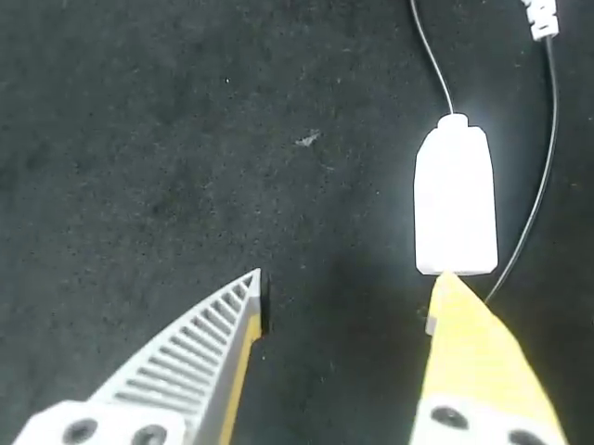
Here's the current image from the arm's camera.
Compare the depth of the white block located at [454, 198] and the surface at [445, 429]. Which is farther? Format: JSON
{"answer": "white block located at [454, 198]"}

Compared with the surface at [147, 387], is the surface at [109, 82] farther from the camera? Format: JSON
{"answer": true}

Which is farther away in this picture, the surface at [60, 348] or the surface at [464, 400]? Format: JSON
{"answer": "surface at [60, 348]"}

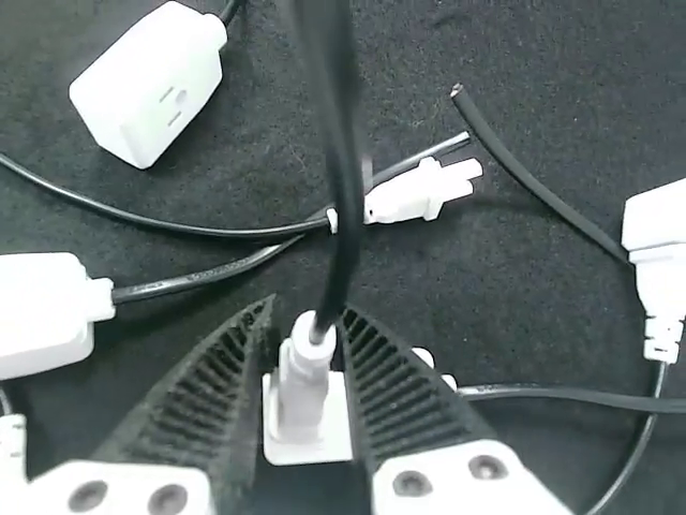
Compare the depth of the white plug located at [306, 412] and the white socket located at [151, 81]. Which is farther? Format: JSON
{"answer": "white socket"}

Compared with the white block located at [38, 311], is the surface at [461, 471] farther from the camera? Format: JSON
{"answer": false}

